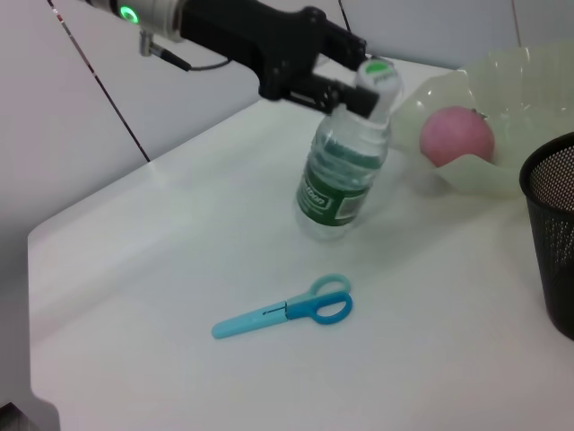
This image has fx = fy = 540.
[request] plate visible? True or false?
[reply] true
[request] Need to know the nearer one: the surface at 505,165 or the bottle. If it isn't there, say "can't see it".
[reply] the bottle
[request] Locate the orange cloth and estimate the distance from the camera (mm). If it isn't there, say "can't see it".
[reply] can't see it
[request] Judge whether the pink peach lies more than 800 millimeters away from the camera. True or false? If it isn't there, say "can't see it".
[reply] false
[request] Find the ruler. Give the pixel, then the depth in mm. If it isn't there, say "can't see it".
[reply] can't see it
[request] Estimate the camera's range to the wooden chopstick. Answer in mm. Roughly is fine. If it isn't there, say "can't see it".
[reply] can't see it
